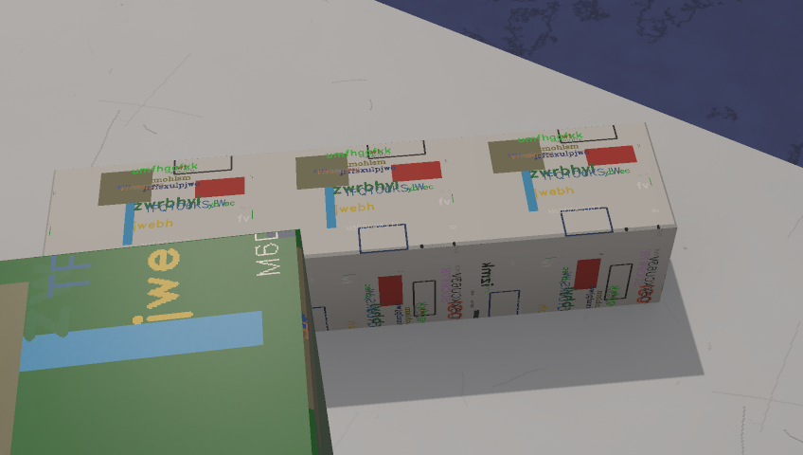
Give me the depth of the box near (409, 220). Report lengths in inches. Just the number.
14.3

Need depth of point (541, 324) from the camera. Report lengths in inches. Just the number.
15.2

What's the depth of point (59, 331) in this frame? Report lengths in inches. Just the number.
7.4

What's the z-distance of point (432, 257) from the camera? Report lengths in inches. Just the number.
14.2

